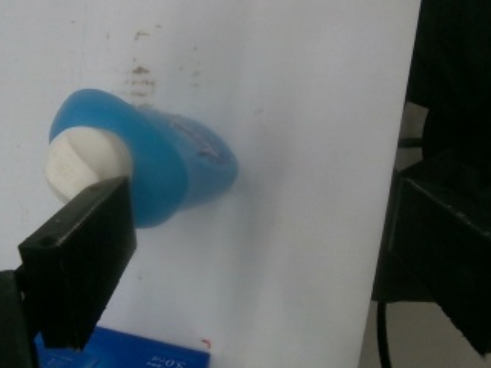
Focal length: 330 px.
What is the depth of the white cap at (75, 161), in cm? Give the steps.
True span ≈ 3.1 cm
Edges: (44, 173), (124, 144)
Apparent span = √((124 - 44)² + (173 - 144)²) = 85 px
Depth = focal length · true span / apparent span = 330 · 3.1 / 85 = 12.0 cm
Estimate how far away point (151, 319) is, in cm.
33.9
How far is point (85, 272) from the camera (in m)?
0.075
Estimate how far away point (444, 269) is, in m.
0.080
